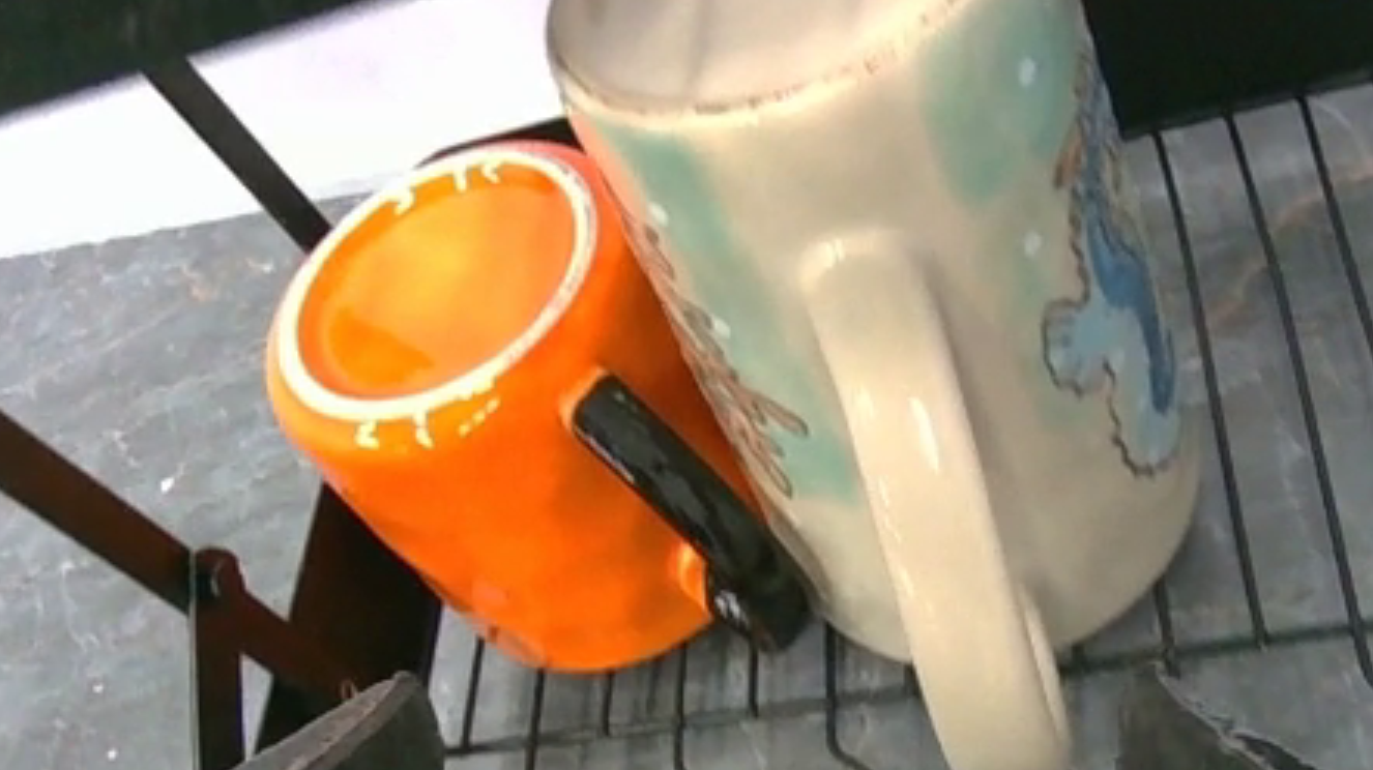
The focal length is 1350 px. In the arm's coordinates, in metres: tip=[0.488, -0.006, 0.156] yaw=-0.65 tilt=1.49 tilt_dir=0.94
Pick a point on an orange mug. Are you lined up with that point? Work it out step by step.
Orange mug: pixel (489, 402)
Where the gripper would land if lowered straight down: (774, 704)
Offset right in the image ~ -0.065 m
Offset up in the image ~ 0.089 m
Image right, in the arm's axes = (cos(yaw), sin(yaw)) = (cos(-0.65), sin(-0.65)) = (0.796, -0.605)
Image up, in the arm's axes = (-sin(yaw), cos(yaw)) = (0.605, 0.796)
Move = offset right * image right + offset up * image up = -0.065 * (0.796, -0.605) + 0.089 * (0.605, 0.796) = (0.002, 0.110) m
Goal = tip + move = (0.488, -0.006) + (0.002, 0.110) = (0.490, 0.104) m
Distance to move = sqrt(0.002**2 + 0.110**2) = 0.110 m
Lined up (within 0.02 m)? 0.110 >= 0.02, so no
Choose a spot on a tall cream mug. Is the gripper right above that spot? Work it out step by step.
Tall cream mug: pixel (818, 29)
Where the gripper would land if lowered straight down: (774, 704)
Offset right in the image ~ 0.013 m
Offset up in the image ~ 0.087 m
Image right, in the arm's axes = (cos(yaw), sin(yaw)) = (cos(-0.65), sin(-0.65)) = (0.796, -0.605)
Image up, in the arm's axes = (-sin(yaw), cos(yaw)) = (0.605, 0.796)
Move = offset right * image right + offset up * image up = 0.013 * (0.796, -0.605) + 0.087 * (0.605, 0.796) = (0.063, 0.061) m
Goal = tip + move = (0.488, -0.006) + (0.063, 0.061) = (0.551, 0.055) m
Distance to move = sqrt(0.063**2 + 0.061**2) = 0.088 m
Lined up (within 0.02 m)? 0.088 >= 0.02, so no
